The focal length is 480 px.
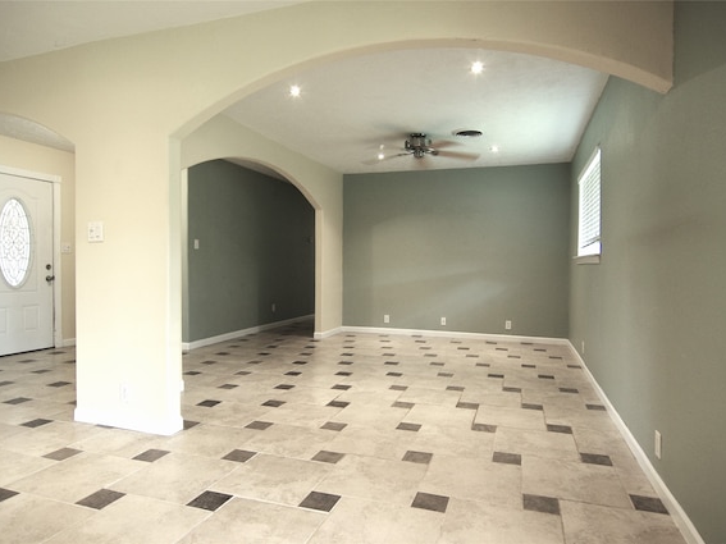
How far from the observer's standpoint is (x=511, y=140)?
5.80m

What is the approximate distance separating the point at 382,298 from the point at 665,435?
19.0 ft

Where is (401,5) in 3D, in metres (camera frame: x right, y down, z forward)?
(0.21, -1.44, 2.57)

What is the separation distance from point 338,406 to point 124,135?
260cm

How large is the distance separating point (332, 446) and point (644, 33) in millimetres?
2851

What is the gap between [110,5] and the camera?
9.39 ft

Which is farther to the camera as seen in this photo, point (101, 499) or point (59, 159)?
point (59, 159)

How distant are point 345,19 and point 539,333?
5840mm

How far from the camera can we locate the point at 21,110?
3.59m

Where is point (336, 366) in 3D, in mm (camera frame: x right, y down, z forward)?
(-307, 1085, 5442)

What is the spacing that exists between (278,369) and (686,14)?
455 cm

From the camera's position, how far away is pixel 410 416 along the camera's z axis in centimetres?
368

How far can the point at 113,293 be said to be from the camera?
3337 mm

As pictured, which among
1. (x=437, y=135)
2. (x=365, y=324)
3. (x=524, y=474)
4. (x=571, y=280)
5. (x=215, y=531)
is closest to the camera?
(x=215, y=531)

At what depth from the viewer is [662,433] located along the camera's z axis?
2386 mm

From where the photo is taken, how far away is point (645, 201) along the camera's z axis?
2.76 meters

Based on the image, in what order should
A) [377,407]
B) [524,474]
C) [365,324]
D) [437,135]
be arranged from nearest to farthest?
[524,474] < [377,407] < [437,135] < [365,324]

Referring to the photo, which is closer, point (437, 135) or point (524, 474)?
point (524, 474)

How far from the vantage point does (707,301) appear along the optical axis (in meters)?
1.84

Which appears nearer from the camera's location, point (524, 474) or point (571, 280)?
point (524, 474)

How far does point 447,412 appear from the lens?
12.4 ft

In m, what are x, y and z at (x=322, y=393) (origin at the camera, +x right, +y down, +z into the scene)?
(-0.37, 1.10, 4.32)

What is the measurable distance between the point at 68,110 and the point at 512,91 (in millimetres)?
3557
